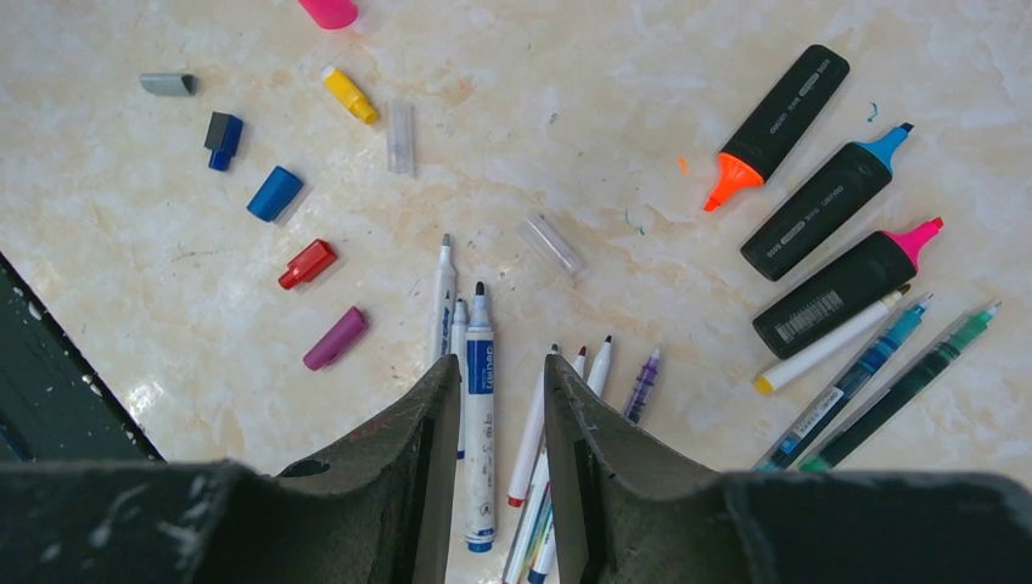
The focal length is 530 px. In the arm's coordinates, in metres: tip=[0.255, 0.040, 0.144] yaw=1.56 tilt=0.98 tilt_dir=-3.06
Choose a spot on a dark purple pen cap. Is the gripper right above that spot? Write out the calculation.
Dark purple pen cap: pixel (349, 329)
Spot straight below the gripper: (539, 359)
Gap right in the picture ≈ -0.103 m
Gap up in the picture ≈ 0.016 m
Picture right, in the arm's axes = (cos(yaw), sin(yaw)) = (cos(1.56), sin(1.56)) = (0.011, 1.000)
Picture up, in the arm's axes = (-sin(yaw), cos(yaw)) = (-1.000, 0.011)
Move = gap right × picture right + gap up × picture up = -0.103 × (0.011, 1.000) + 0.016 × (-1.000, 0.011) = (-0.017, -0.103) m
New position = tip + move = (0.255, 0.040) + (-0.017, -0.103) = (0.238, -0.063) m
Distance to move = √((-0.017)² + (-0.103)²) = 0.104 m
Lined up (within 0.02 m)? 0.104 ≥ 0.02, so no
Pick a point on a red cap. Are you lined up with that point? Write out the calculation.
Red cap: pixel (313, 260)
Spot straight below the gripper: (539, 359)
Gap right in the picture ≈ -0.126 m
Gap up in the picture ≈ 0.054 m
Picture right, in the arm's axes = (cos(yaw), sin(yaw)) = (cos(1.56), sin(1.56)) = (0.011, 1.000)
Picture up, in the arm's axes = (-sin(yaw), cos(yaw)) = (-1.000, 0.011)
Move = gap right × picture right + gap up × picture up = -0.126 × (0.011, 1.000) + 0.054 × (-1.000, 0.011) = (-0.055, -0.125) m
New position = tip + move = (0.255, 0.040) + (-0.055, -0.125) = (0.200, -0.085) m
Distance to move = √((-0.055)² + (-0.125)²) = 0.137 m
Lined up (within 0.02 m)? 0.137 ≥ 0.02, so no
